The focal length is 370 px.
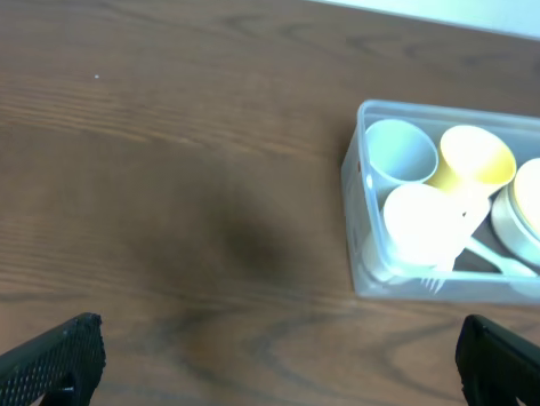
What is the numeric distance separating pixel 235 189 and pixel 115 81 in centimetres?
21.6

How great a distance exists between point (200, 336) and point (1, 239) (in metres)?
0.21

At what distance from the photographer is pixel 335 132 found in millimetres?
480

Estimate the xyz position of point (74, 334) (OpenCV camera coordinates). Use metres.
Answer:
(-0.045, 0.030, 0.086)

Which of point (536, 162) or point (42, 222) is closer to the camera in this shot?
point (42, 222)

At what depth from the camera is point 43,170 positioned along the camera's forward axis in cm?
39.3

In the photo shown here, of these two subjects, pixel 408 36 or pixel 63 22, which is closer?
pixel 63 22

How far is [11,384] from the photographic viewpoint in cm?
6.7

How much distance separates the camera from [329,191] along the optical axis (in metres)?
0.43

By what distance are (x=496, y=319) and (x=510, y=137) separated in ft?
0.65

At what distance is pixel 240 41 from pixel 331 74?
0.467 ft

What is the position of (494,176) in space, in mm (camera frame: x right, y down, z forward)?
(231, -27, 373)

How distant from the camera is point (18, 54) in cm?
47.3

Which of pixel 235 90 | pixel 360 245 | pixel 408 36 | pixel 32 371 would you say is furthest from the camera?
pixel 408 36

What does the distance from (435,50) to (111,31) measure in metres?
0.50

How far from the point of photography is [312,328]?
34.7 cm

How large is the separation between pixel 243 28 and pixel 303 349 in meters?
0.46

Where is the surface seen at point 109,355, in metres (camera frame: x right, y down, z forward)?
(-0.135, 0.127, 0.313)

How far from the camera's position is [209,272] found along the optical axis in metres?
0.36

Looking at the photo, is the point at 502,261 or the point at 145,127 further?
the point at 145,127

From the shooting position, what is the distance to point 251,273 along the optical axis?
36.7cm

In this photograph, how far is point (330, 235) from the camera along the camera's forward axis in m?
0.40

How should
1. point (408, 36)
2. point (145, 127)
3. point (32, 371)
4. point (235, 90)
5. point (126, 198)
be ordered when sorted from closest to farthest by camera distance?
point (32, 371), point (126, 198), point (145, 127), point (235, 90), point (408, 36)
